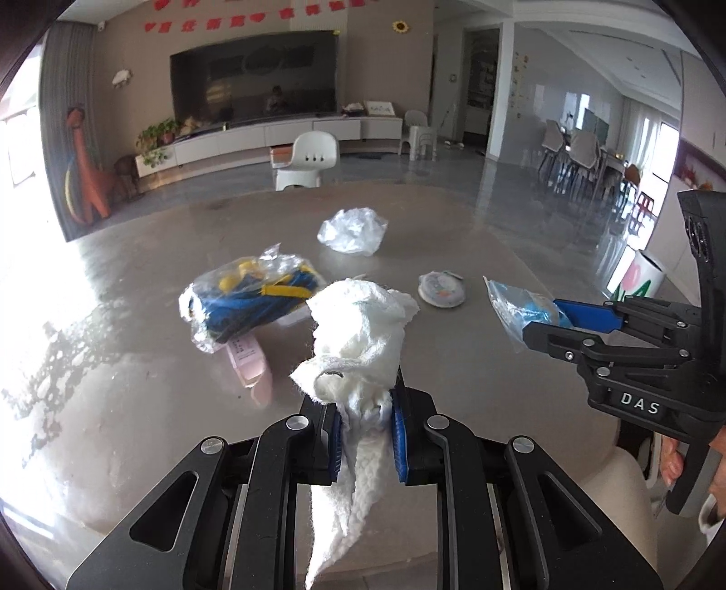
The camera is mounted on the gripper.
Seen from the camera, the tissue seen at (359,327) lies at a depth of 9.2cm.
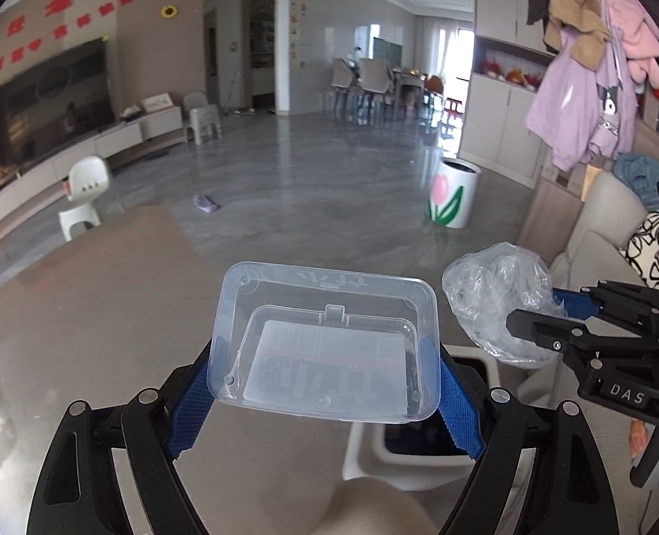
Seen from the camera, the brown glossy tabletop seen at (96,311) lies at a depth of 27.5cm.
